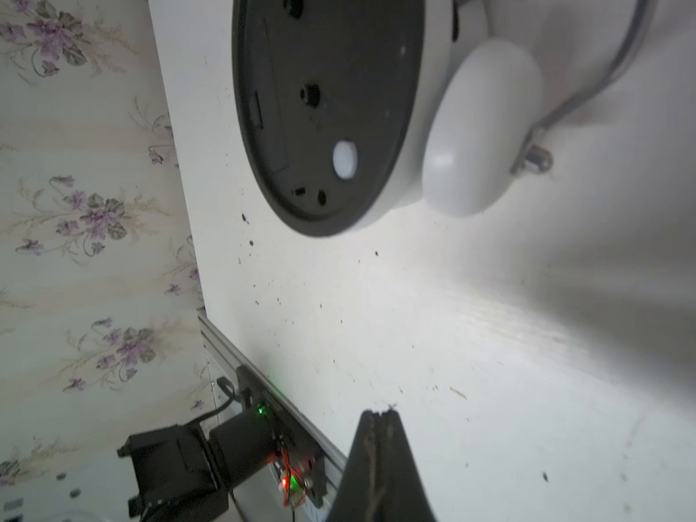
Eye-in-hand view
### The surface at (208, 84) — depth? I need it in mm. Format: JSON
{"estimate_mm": 323}

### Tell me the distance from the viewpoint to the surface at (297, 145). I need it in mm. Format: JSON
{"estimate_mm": 119}

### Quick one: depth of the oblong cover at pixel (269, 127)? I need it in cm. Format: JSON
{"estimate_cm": 13.2}

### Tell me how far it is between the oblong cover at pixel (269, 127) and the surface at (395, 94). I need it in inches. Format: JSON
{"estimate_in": 2.8}

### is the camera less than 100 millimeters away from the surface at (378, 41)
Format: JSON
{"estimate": true}

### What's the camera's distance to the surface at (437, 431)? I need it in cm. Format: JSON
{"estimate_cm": 16.6}

